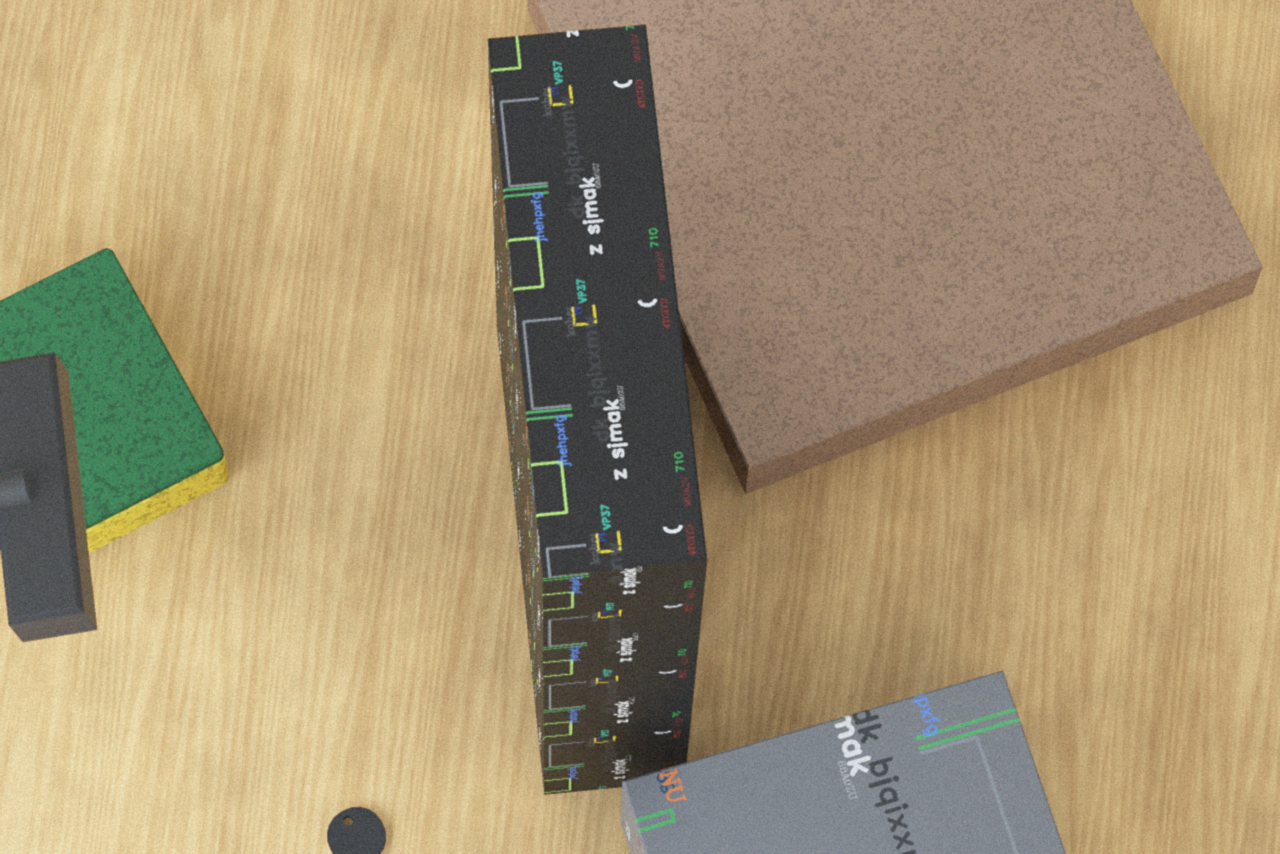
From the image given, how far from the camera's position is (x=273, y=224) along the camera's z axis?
1965mm

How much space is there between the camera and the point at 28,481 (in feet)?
5.057

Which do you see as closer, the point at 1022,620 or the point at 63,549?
the point at 63,549

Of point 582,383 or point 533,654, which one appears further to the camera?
point 533,654

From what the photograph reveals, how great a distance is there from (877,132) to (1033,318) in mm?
102

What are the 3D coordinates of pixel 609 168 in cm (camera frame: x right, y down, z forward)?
(-1.1, -9.0, 165.9)

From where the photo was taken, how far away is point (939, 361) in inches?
75.40

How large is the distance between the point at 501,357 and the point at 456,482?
0.055m

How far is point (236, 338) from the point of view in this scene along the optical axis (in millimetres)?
1948

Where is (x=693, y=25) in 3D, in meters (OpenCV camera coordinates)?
(0.022, -0.166, 1.962)

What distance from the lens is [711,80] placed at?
1.954m

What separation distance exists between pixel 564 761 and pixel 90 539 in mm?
217

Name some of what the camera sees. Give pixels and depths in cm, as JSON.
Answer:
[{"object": "box", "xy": [595, 404], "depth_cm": 163.0}]

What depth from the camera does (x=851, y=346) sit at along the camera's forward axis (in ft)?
6.288

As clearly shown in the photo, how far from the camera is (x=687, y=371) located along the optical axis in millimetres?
1947

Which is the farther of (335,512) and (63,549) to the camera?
(335,512)

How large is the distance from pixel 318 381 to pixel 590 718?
0.231m

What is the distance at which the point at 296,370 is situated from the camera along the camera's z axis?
1.944m
